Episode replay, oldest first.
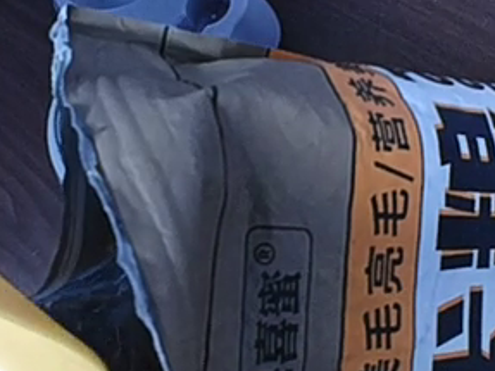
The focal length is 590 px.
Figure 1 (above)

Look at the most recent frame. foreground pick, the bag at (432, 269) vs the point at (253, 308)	The point at (253, 308)
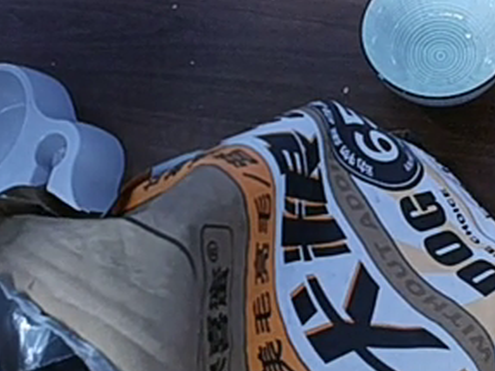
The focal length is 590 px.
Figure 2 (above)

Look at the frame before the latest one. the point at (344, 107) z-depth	129 mm
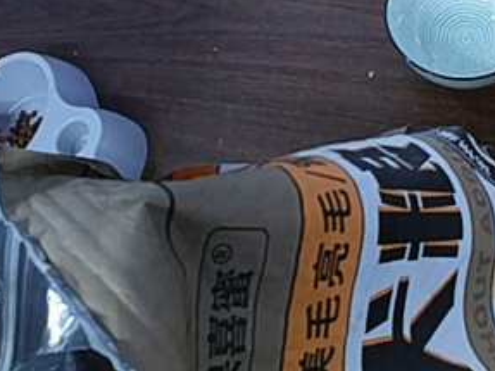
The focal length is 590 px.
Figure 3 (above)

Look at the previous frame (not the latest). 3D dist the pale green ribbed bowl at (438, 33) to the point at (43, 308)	389 mm
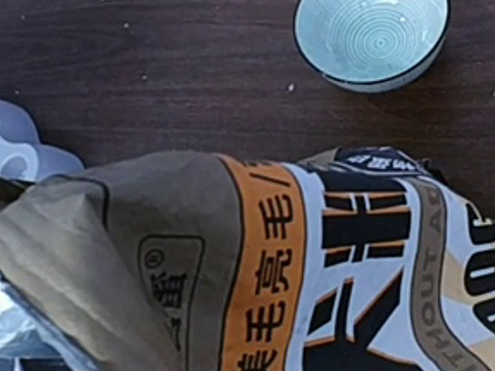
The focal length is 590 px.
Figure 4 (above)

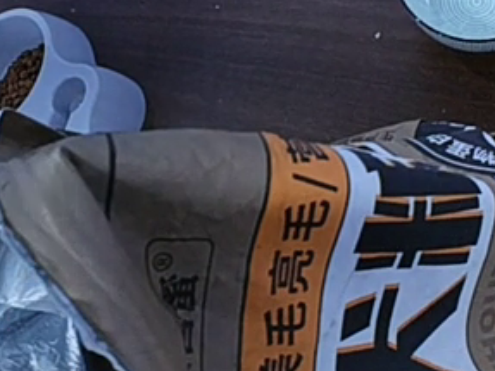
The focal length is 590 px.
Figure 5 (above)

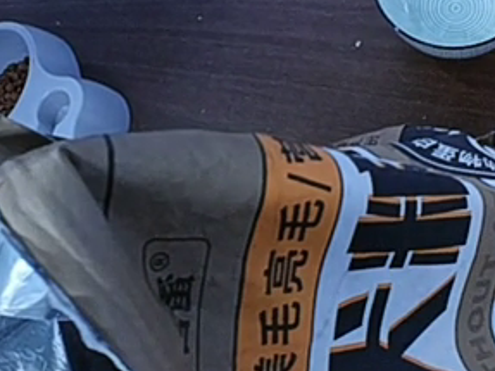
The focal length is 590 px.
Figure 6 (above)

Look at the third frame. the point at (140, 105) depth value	520 mm
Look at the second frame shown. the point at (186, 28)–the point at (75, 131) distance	150 mm
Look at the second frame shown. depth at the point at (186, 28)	532 mm
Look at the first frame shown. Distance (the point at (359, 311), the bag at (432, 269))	22 mm
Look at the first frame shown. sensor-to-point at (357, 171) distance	125 mm
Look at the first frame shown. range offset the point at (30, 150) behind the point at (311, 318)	350 mm
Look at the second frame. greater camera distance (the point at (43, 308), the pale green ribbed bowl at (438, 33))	The pale green ribbed bowl at (438, 33)
